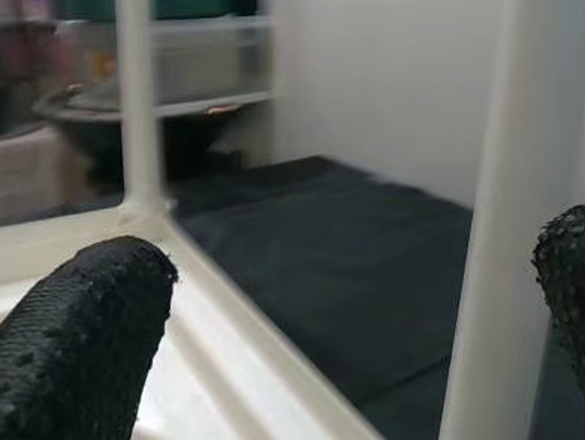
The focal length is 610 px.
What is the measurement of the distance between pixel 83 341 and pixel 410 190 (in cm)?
86.2

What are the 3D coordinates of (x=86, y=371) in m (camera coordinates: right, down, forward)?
(-0.023, 0.017, 0.070)

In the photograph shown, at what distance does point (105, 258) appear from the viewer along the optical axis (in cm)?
8.8

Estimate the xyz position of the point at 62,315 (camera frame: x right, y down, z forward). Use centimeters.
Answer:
(-2.7, 1.1, 7.2)

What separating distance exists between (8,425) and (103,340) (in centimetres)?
1.7

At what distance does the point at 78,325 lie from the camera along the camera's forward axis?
0.072 metres

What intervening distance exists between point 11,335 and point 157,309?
0.030 m

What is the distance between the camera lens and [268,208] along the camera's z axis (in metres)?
0.850

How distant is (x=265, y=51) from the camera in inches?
43.55

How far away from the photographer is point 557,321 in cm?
9.6

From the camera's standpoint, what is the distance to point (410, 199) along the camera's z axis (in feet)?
2.870

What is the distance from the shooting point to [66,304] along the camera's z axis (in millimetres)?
74

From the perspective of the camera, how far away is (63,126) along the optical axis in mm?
1019

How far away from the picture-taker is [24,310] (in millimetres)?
75

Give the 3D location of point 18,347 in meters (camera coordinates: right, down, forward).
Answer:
(-0.030, 0.014, 0.067)
